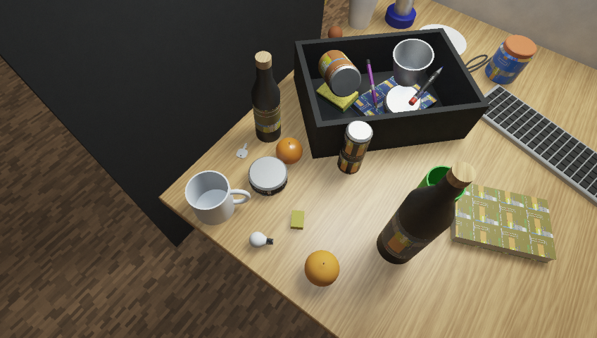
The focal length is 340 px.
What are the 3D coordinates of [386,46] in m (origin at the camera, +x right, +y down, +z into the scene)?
(0.224, -0.310, 0.850)

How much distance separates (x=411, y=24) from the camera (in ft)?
3.346

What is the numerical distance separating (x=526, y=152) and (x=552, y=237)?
0.223 meters

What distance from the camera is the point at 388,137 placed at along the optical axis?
756mm

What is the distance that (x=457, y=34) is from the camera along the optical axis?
1000mm

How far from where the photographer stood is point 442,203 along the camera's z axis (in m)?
0.466

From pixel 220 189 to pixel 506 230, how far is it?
1.952 ft

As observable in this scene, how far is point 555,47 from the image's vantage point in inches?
38.93

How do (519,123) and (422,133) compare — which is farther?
(519,123)

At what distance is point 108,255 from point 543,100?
5.468ft

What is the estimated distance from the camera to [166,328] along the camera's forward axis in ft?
4.291

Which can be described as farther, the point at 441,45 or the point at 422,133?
the point at 441,45

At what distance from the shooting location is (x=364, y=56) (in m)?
0.865

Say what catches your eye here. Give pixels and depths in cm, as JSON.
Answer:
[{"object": "mug", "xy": [211, 195], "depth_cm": 71.6}, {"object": "keyboard", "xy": [543, 141], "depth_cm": 80.5}, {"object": "can", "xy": [354, 146], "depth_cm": 66.2}, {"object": "marker", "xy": [423, 89], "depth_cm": 77.4}]

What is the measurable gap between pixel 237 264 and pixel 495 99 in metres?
1.130

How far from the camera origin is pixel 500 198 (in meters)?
0.712

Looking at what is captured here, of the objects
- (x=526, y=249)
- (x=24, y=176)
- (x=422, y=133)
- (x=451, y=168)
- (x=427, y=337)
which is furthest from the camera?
(x=24, y=176)

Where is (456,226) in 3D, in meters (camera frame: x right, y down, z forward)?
(0.319, 0.116, 0.677)
